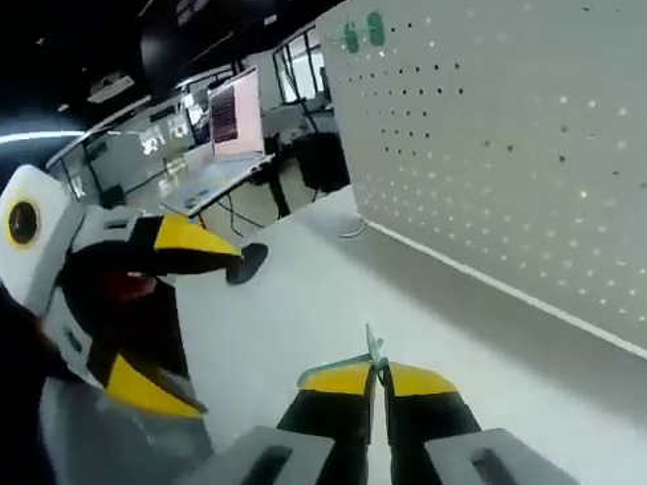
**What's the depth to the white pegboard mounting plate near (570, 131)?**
Depth: 13.9 centimetres.

